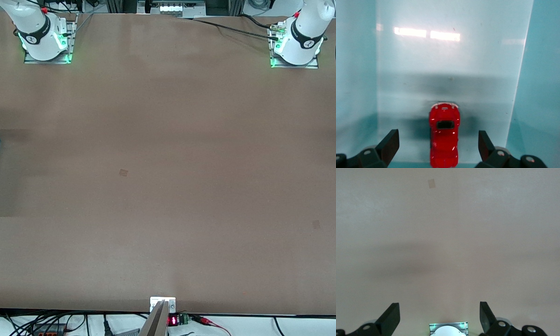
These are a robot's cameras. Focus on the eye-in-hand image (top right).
Q1. Pick the nearer of the point at column 512, row 33 and the point at column 553, row 47.
A1. The point at column 553, row 47.

Q2. Is the toy seen at column 437, row 140 out past 40 cm from the camera? (Y/N)
A2. N.

Q3. Work out how far the box floor seen at column 440, row 63 is from the camera's viewpoint. Answer in centimeters.
A3. 20.2 cm.

